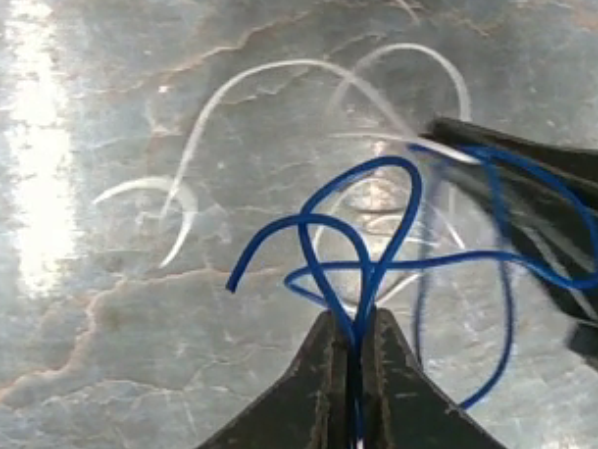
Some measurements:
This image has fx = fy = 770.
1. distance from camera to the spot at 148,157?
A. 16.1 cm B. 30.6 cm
B. 30.6 cm
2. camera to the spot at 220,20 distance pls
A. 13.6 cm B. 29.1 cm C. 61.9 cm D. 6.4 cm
B. 29.1 cm
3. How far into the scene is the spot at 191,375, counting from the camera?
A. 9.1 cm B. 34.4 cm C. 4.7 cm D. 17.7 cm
B. 34.4 cm
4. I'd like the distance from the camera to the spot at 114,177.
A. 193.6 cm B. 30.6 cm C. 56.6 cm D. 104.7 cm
B. 30.6 cm
